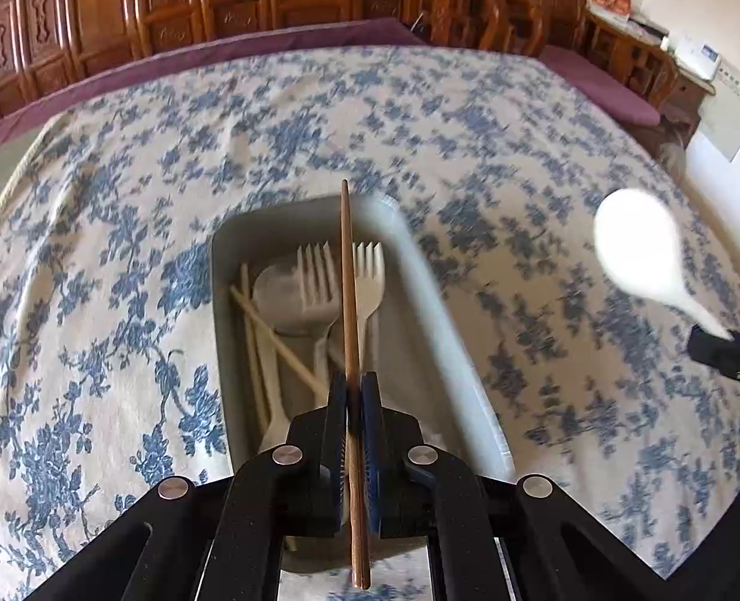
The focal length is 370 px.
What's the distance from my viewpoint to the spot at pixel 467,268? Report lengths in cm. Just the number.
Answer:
28.2
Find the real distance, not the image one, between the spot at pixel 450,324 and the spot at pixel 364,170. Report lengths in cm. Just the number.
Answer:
20.8
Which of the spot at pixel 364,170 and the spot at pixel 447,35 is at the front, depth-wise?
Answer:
spot at pixel 364,170
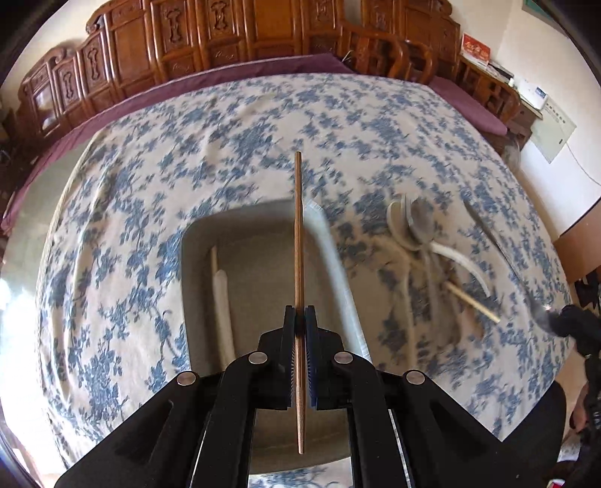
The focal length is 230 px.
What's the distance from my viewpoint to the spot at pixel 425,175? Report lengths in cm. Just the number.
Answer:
29.9
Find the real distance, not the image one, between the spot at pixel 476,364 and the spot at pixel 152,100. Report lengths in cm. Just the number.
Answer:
121.4
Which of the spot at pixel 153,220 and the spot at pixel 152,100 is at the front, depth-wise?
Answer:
spot at pixel 153,220
